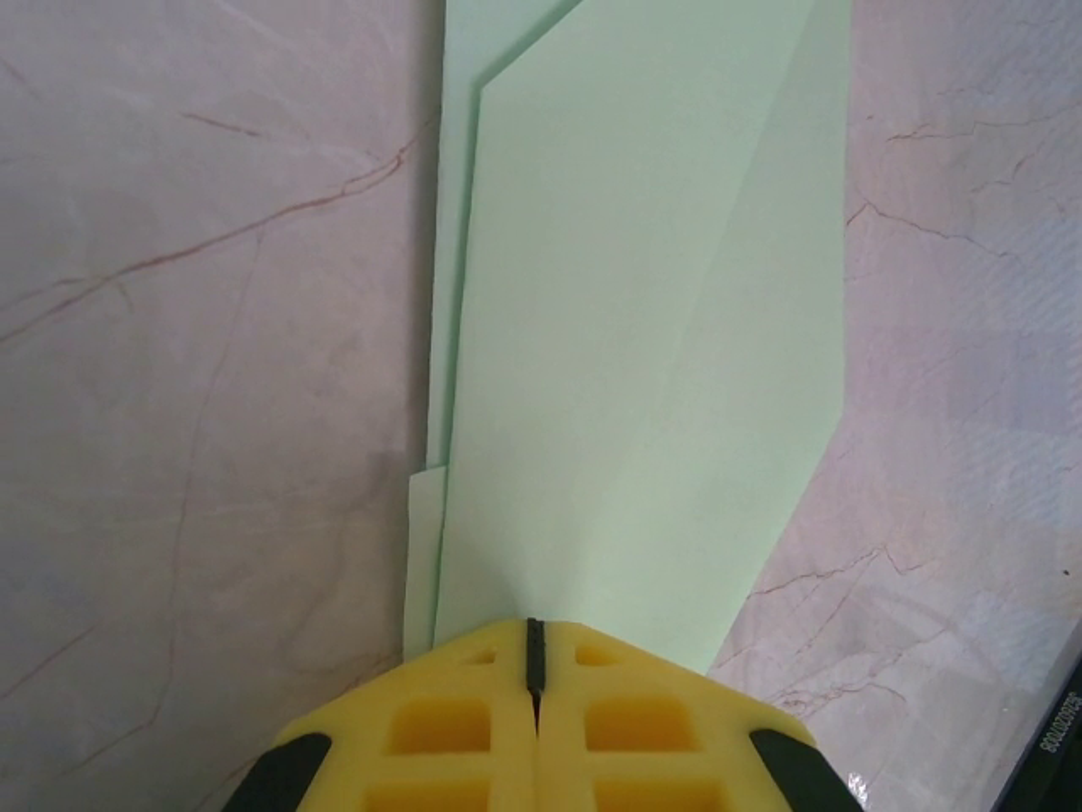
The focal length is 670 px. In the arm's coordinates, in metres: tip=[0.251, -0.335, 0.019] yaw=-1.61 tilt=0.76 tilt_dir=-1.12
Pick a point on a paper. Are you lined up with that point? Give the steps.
Paper: pixel (643, 339)
Where the gripper would land, going straight down: (520, 650)
Offset right in the picture ~ 0.023 m
Offset up in the picture ~ 0.044 m
Picture right, in the arm's axes = (cos(yaw), sin(yaw)) = (cos(-1.61), sin(-1.61)) = (-0.039, -0.999)
Picture up, in the arm's axes = (-sin(yaw), cos(yaw)) = (0.999, -0.039)
Move = offset right * picture right + offset up * picture up = 0.023 * (-0.039, -0.999) + 0.044 * (0.999, -0.039) = (0.043, -0.025) m
Target = tip + move = (0.251, -0.335) + (0.043, -0.025) = (0.294, -0.360) m
Distance to move = sqrt(0.043**2 + (-0.025)**2) = 0.050 m
Lined up (within 0.02 m)? 0.050 >= 0.02, so no
